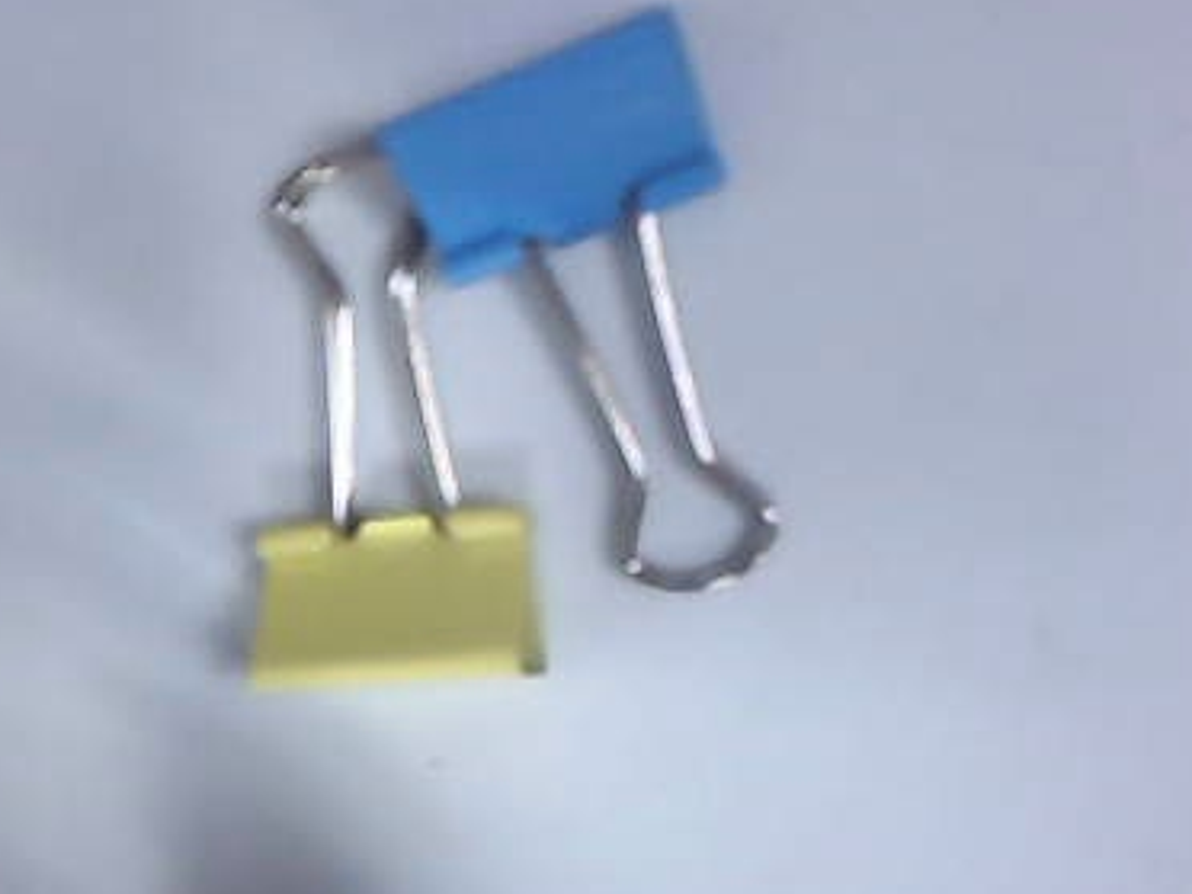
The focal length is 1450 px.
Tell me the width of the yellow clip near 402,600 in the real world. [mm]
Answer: About 15 mm across.
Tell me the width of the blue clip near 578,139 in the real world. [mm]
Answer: About 15 mm across.
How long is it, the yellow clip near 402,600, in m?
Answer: Around 0.025 m long.
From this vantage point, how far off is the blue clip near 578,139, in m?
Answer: About 0.119 m.
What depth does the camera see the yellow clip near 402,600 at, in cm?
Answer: Somewhere near 13.0 cm.
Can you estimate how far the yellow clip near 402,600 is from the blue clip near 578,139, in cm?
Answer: I get 4.3 cm.
